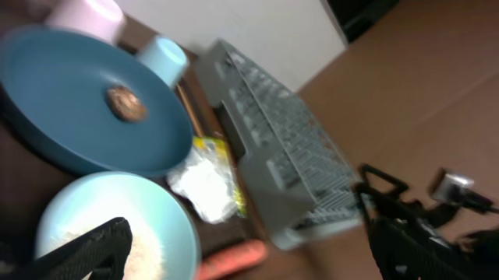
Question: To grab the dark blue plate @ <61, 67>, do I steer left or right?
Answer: left

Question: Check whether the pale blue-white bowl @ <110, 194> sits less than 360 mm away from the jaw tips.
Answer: yes

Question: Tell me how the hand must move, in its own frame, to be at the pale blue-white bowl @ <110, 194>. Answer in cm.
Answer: 12.0 cm left; 6.4 cm down; 10.3 cm forward

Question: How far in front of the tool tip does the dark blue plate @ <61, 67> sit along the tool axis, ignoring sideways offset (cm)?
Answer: 22.2 cm

